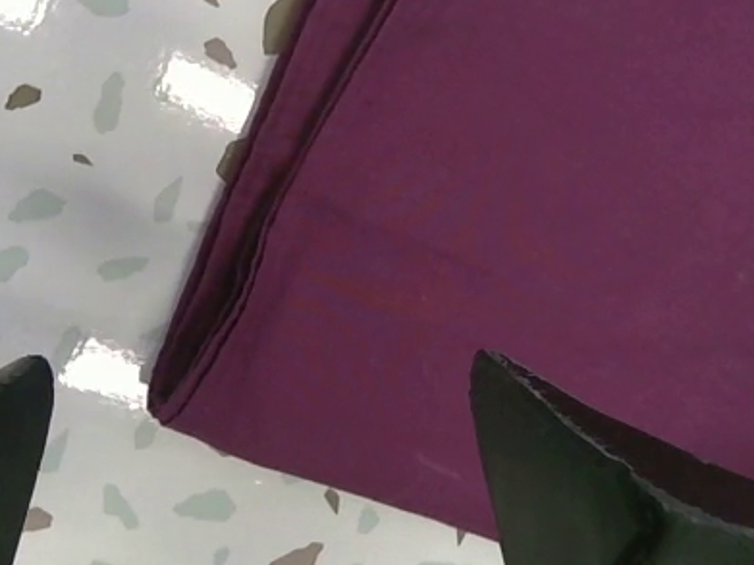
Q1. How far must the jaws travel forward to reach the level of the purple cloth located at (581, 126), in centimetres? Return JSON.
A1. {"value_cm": 12.4}

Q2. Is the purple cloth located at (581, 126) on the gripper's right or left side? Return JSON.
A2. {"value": "right"}

